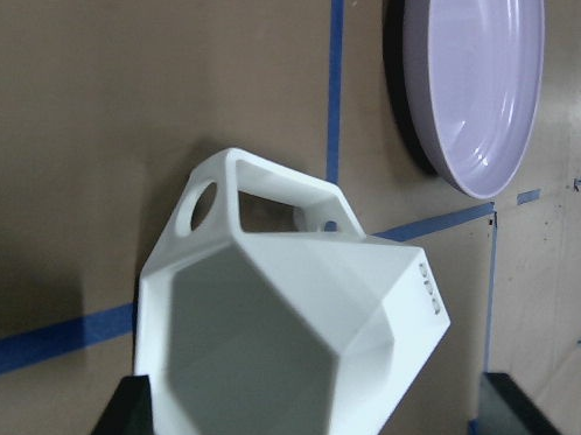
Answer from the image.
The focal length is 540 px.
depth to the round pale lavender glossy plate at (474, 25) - 36.4 centimeters
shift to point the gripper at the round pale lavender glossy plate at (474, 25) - Right by 12.1 centimeters, up by 14.5 centimeters
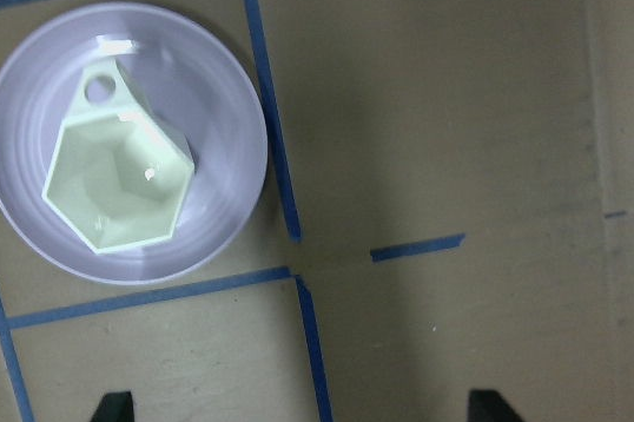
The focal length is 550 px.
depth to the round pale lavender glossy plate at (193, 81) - 39.5 centimeters
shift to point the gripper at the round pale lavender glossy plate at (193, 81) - Left by 6.1 centimeters, up by 11.9 centimeters
